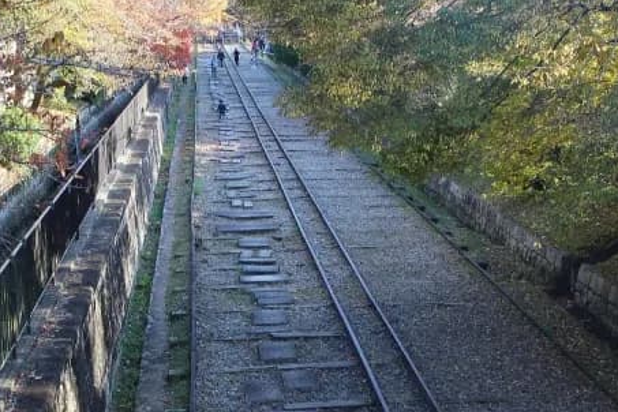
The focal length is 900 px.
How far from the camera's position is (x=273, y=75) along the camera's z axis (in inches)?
2437

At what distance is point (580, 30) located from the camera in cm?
1003

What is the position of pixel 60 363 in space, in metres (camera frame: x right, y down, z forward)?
(-2.30, 1.46, 8.29)

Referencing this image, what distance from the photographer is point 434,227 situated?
2049 centimetres

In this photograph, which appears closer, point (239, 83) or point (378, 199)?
point (378, 199)

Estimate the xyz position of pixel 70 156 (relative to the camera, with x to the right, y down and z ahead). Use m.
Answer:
(-4.94, -1.02, 18.67)

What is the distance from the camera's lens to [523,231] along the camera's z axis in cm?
1769

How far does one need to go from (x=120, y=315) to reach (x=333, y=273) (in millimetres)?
4567

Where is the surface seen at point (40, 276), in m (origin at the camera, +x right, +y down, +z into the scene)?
(-3.26, 0.85, 10.88)

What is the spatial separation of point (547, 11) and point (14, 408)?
6700mm

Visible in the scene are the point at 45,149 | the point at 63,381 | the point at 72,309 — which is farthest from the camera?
the point at 45,149

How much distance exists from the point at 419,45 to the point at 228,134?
80.2 feet

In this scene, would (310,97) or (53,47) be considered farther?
(53,47)

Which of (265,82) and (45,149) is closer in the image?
(45,149)

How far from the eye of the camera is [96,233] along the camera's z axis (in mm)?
13689

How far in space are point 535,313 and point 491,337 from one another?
1.40 meters

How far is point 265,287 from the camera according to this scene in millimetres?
15588

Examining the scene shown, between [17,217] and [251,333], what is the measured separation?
6.34 metres

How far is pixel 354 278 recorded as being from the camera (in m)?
16.1

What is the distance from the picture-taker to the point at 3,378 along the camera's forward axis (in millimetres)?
8067

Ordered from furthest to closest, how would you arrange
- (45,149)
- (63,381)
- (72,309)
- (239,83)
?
1. (239,83)
2. (45,149)
3. (72,309)
4. (63,381)

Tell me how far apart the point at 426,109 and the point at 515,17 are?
8.49ft

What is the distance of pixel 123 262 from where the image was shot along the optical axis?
14262 mm
